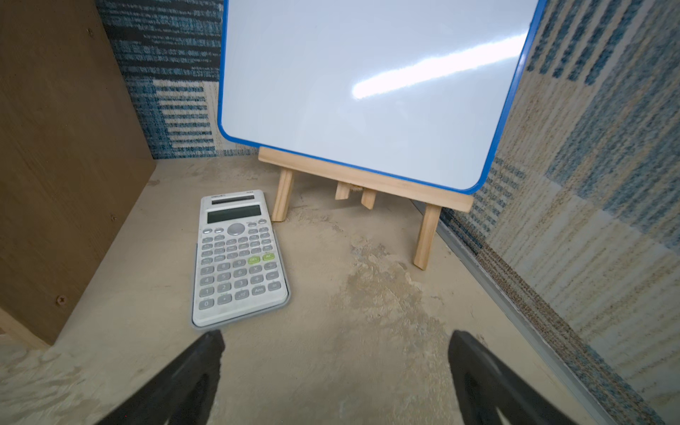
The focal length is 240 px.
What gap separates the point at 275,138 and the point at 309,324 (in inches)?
7.33

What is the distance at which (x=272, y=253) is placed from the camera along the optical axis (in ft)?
0.817

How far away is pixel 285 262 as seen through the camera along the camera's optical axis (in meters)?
0.261

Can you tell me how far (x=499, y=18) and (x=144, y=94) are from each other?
0.478m

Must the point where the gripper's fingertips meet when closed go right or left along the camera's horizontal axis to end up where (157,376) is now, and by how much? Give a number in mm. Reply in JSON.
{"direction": "left", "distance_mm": 53}

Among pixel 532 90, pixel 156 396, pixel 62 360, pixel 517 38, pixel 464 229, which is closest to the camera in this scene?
pixel 156 396

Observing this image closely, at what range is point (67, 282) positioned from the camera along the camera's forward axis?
0.642ft

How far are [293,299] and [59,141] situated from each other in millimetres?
233

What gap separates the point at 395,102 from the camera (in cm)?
23.4

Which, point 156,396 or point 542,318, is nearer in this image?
point 156,396

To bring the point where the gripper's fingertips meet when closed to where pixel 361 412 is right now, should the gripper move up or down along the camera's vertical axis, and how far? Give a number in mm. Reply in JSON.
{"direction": "down", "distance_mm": 84}

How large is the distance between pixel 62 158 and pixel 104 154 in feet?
0.201

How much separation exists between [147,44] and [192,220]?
0.265 metres

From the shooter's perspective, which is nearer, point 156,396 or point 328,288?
point 156,396

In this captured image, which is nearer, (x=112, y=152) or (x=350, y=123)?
(x=350, y=123)

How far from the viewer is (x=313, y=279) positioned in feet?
0.824

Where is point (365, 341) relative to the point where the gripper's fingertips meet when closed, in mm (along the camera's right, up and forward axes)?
(25, -56, 114)

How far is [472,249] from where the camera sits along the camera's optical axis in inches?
14.04

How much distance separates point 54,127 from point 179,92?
0.231 m

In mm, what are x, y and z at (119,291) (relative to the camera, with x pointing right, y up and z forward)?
(-196, -68, 216)

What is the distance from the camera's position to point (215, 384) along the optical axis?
3.60 inches

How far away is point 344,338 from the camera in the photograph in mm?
209

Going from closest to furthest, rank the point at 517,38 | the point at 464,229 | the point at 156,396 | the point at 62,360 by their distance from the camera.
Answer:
the point at 156,396
the point at 62,360
the point at 517,38
the point at 464,229

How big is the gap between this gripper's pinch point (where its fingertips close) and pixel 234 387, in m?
0.129

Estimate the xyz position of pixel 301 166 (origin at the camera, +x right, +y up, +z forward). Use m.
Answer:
(-0.037, 0.045, 0.258)

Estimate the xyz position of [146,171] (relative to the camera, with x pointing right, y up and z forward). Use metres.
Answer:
(-0.275, 0.054, 0.345)

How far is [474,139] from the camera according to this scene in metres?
0.225
